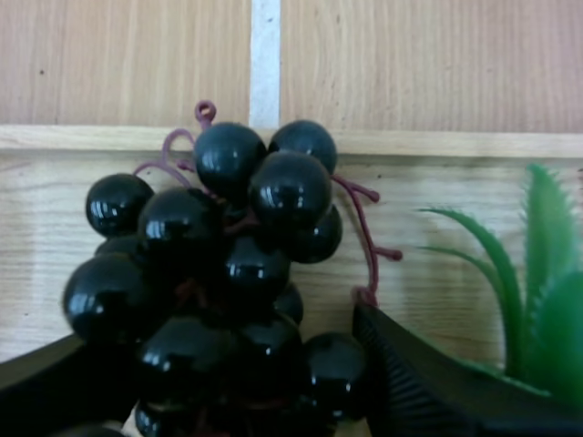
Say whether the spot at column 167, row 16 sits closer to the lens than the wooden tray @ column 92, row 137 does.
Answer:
No
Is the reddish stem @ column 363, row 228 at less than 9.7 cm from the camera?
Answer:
No
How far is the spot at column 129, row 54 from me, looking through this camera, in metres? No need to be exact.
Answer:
0.15 m
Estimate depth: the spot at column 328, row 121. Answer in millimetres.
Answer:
139 mm
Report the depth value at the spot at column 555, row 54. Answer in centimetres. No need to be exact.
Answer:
14 cm
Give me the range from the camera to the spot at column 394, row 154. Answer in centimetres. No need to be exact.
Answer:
12 cm
